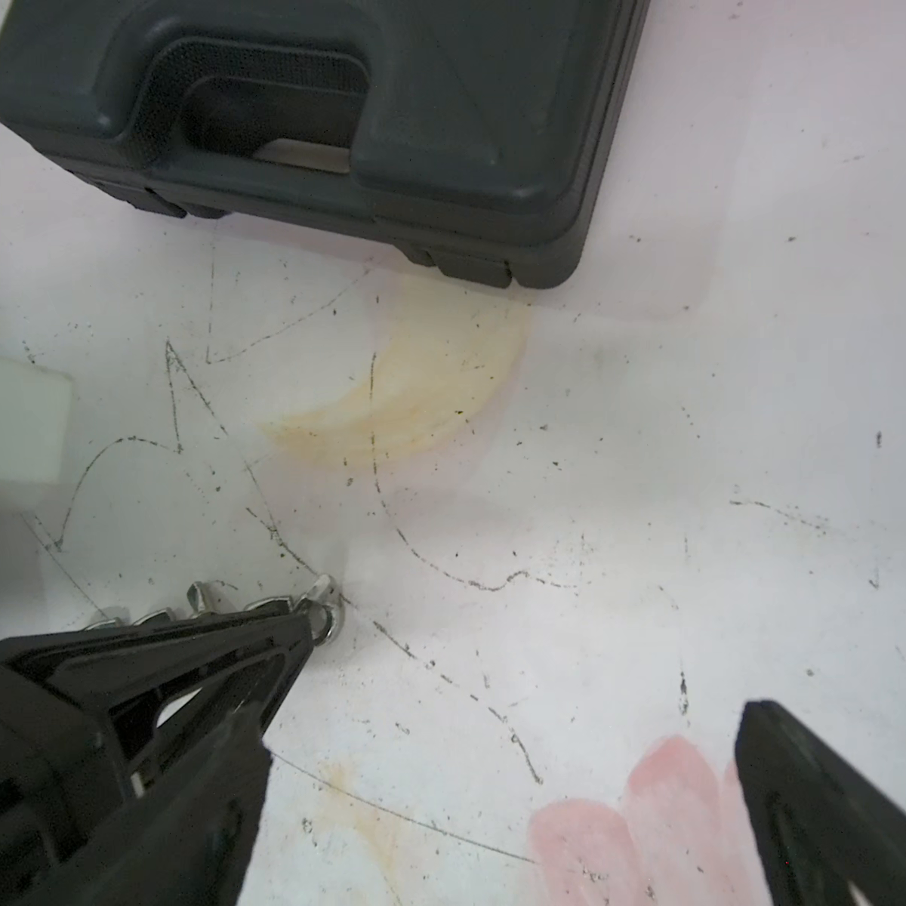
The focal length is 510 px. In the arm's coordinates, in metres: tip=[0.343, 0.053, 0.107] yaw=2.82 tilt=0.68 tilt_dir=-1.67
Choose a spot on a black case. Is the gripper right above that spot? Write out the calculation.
Black case: at (469, 99)
Where the gripper would land: (546, 647)
Offset right in the image ≈ -0.014 m
Offset up in the image ≈ 0.150 m
Image right, in the arm's axes = (cos(yaw), sin(yaw)) = (cos(2.82), sin(2.82)) = (-0.949, 0.316)
Image up, in the arm's axes = (-sin(yaw), cos(yaw)) = (-0.316, -0.949)
Move = offset right × image right + offset up × image up = -0.014 × (-0.949, 0.316) + 0.150 × (-0.316, -0.949) = (-0.034, -0.147) m
Goal = tip + move = (0.343, 0.053) + (-0.034, -0.147) = (0.309, -0.094) m
Length of the move = √((-0.034)² + (-0.147)²) = 0.151 m
Lined up (within 0.02 m)? 0.151 ≥ 0.02, so no
